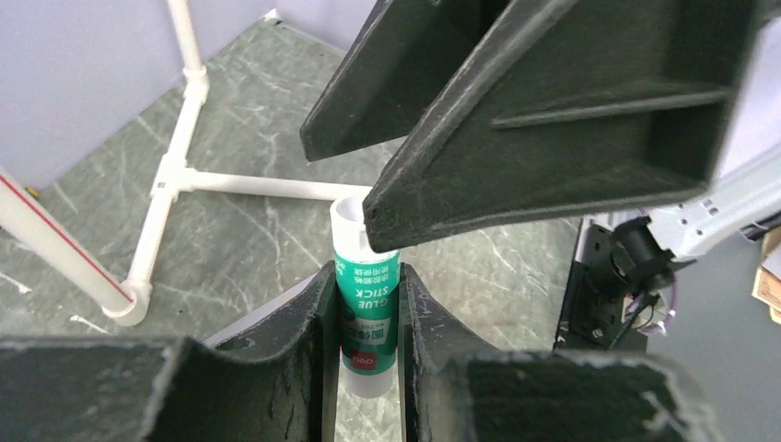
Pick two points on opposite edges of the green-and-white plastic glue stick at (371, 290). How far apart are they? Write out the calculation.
Actual span ≈ 1.7 cm
Edge pixels: (340, 292), (397, 289)
Span in the image = √((397 - 340)² + (292 - 289)²) = 57 px
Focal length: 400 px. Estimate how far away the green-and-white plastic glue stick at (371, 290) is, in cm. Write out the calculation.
Depth = focal length × actual span / span in the image = 400 × 1.7 / 57 = 11.9 cm
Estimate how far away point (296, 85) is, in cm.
70.9
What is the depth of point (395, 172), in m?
0.081
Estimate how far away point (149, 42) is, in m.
0.579
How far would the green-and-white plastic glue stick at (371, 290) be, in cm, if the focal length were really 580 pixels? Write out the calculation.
Depth = focal length × actual span / span in the image = 580 × 1.7 / 57 = 17.3 cm
